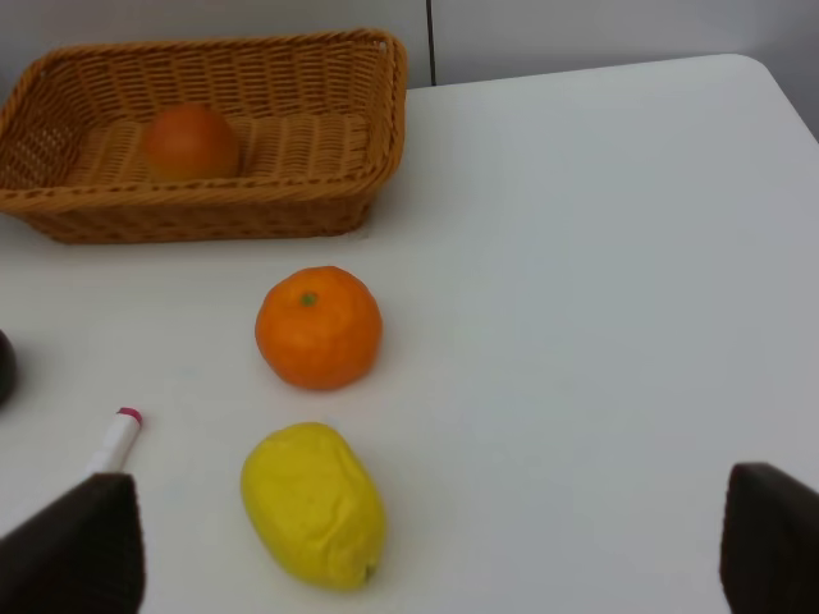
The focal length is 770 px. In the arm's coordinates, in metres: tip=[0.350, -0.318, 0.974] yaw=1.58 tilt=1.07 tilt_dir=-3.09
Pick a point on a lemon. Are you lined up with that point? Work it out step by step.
Lemon: at (314, 503)
Going straight down, the gripper lands: below the image
Error right in the image ≈ -0.062 m
Error up in the image ≈ 0.101 m
Image right, in the arm's axes = (cos(yaw), sin(yaw)) = (cos(1.58), sin(1.58)) = (-0.009, 1.000)
Image up, in the arm's axes = (-sin(yaw), cos(yaw)) = (-1.000, -0.009)
Move = error right * image right + error up * image up = -0.062 * (-0.009, 1.000) + 0.101 * (-1.000, -0.009) = (-0.100, -0.063) m
Goal = tip + move = (0.350, -0.318) + (-0.100, -0.063) = (0.250, -0.381) m
Distance to move = sqrt((-0.100)^2 + (-0.063)^2) = 0.118 m
Lined up (within 0.02 m)? 0.118 >= 0.02, so no
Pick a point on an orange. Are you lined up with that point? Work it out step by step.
Orange: at (318, 328)
Going straight down, the gripper lands: below the image
Error right in the image ≈ -0.068 m
Error up in the image ≈ 0.205 m
Image right, in the arm's axes = (cos(yaw), sin(yaw)) = (cos(1.58), sin(1.58)) = (-0.009, 1.000)
Image up, in the arm's axes = (-sin(yaw), cos(yaw)) = (-1.000, -0.009)
Move = error right * image right + error up * image up = -0.068 * (-0.009, 1.000) + 0.205 * (-1.000, -0.009) = (-0.204, -0.070) m
Goal = tip + move = (0.350, -0.318) + (-0.204, -0.070) = (0.146, -0.388) m
Distance to move = sqrt((-0.204)^2 + (-0.070)^2) = 0.216 m
Lined up (within 0.02 m)? 0.216 >= 0.02, so no
